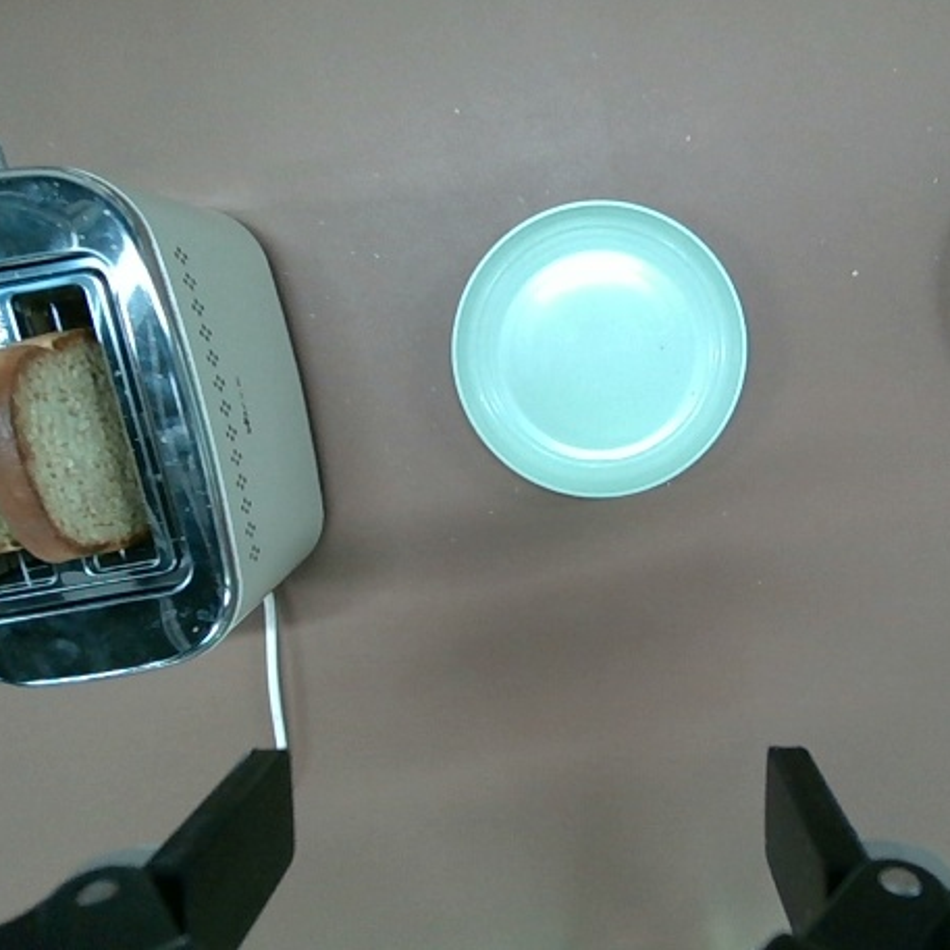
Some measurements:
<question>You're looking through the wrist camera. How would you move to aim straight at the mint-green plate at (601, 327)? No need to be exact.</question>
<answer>Approximately 23 mm to the right and 119 mm up.</answer>
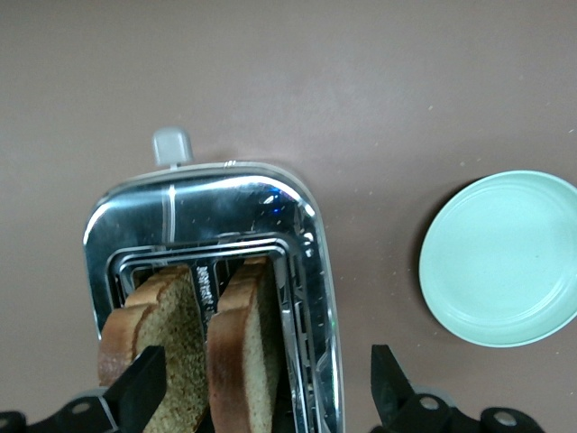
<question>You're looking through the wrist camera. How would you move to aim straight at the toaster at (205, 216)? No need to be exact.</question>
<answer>Approximately 40 mm to the left and 61 mm up.</answer>
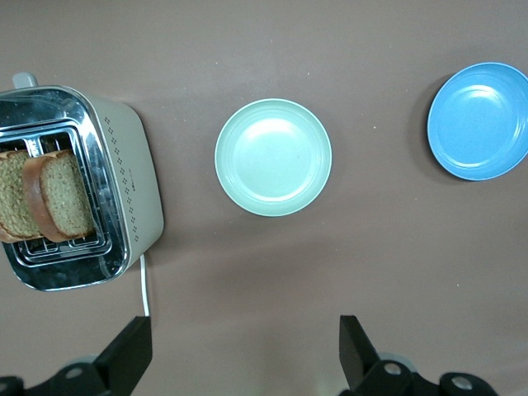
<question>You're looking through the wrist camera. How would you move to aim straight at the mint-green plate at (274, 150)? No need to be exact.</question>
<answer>Approximately 23 mm to the right and 116 mm up.</answer>
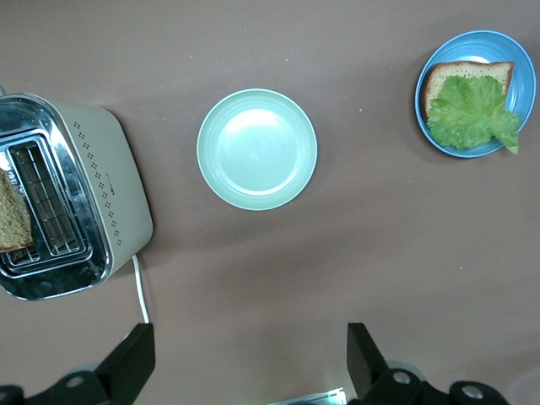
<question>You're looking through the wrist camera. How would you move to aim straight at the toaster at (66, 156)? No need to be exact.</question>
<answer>Approximately 232 mm to the left and 101 mm up.</answer>
